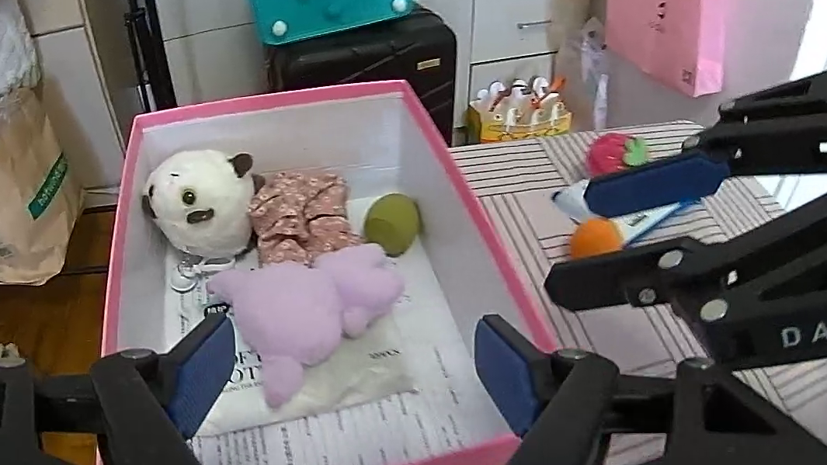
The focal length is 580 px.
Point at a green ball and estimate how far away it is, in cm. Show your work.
Position in the image: (392, 223)
Edges: (369, 208), (418, 238)
Apparent size = √((418 − 369)² + (238 − 208)²) = 57 px
True size ≈ 4.3 cm
Depth = focal length × true size ÷ apparent size = 580 × 4.3 ÷ 57 = 43.8 cm
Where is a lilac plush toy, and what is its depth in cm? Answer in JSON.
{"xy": [303, 314], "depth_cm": 32.7}
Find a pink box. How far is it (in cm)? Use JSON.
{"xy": [470, 209], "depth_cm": 32.5}
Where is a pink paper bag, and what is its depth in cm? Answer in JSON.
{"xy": [672, 15], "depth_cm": 95.9}
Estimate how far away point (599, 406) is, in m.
0.081
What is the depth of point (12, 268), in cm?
102.2
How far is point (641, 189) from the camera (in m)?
0.198
